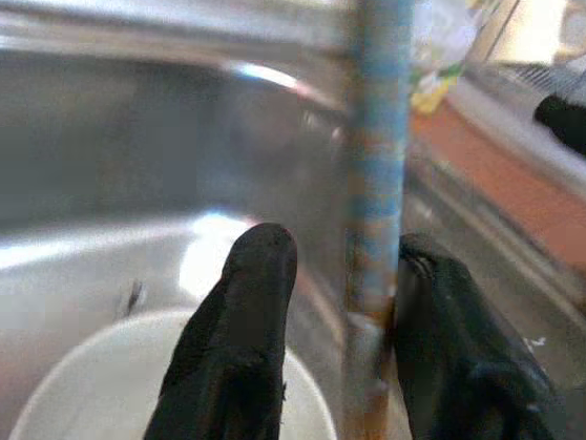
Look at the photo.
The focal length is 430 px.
Q1. Is the distance from the camera to the spot at pixel (x=50, y=248) greater than the distance to the spot at pixel (x=448, y=122)?
A1. No.

Q2. What's the range from the camera to the spot at pixel (x=386, y=2) in millimetres? No need to be exact.
A2. 67

Q3. which is nearer, the spot at pixel (x=144, y=76) or the spot at pixel (x=258, y=124)
A3. spot at pixel (x=144, y=76)

Q4. Does the spot at pixel (x=504, y=47) lie beyond 780 mm of the camera?
A4. No.

Q5. Find out if the spot at pixel (x=70, y=301) is farther than 600 mm from the camera
A5. No.

Q6. Could you tell me how far apart the spot at pixel (x=70, y=301) and the spot at pixel (x=448, y=122) really are in millimetres? No need to be exact.
A6. 336

Q7. Distance between the spot at pixel (x=386, y=2) and the spot at pixel (x=504, y=47) please
(in millimetres) No need to be exact.
A7. 450

